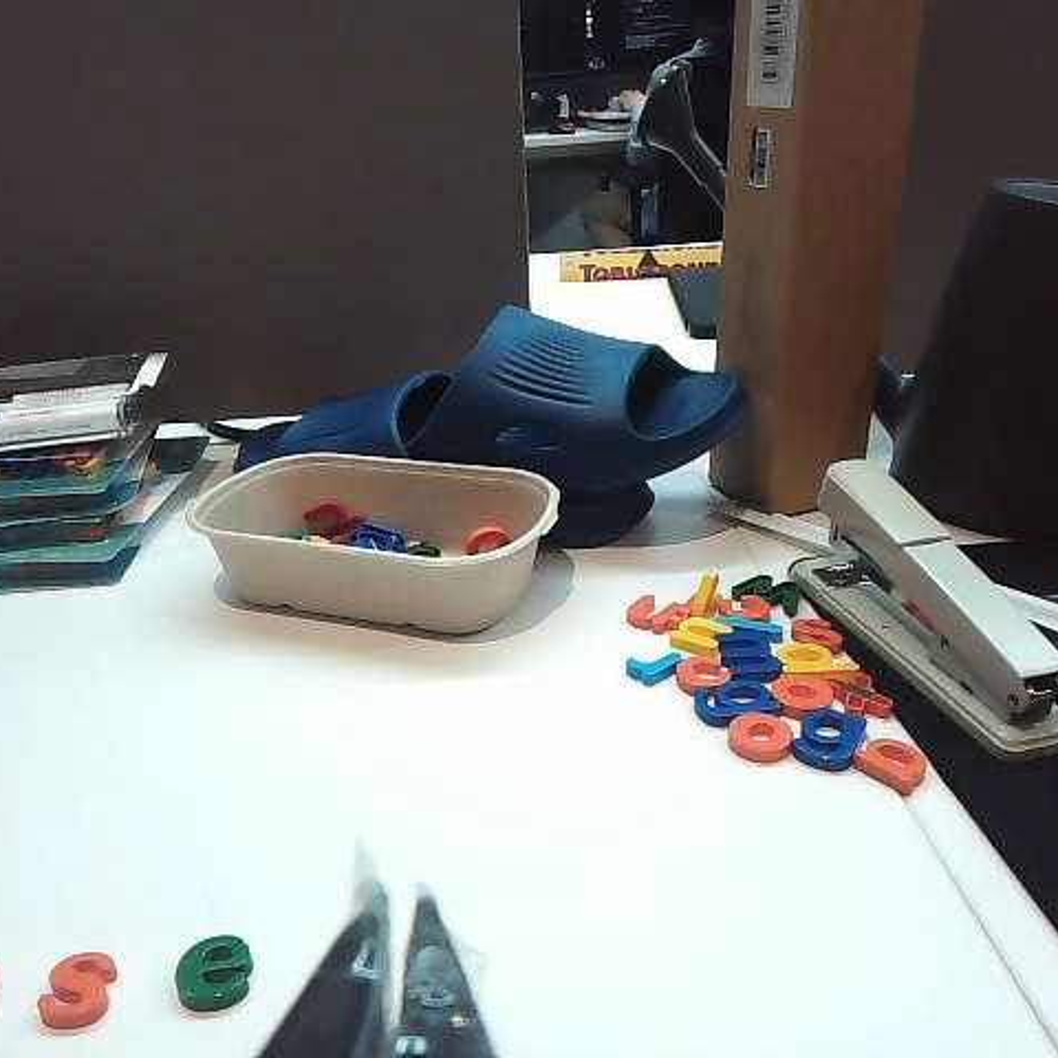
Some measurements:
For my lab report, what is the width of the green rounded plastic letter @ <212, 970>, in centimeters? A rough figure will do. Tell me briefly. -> About 2 centimetres.
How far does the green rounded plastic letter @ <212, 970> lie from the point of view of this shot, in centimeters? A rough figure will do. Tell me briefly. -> About 30 centimetres.
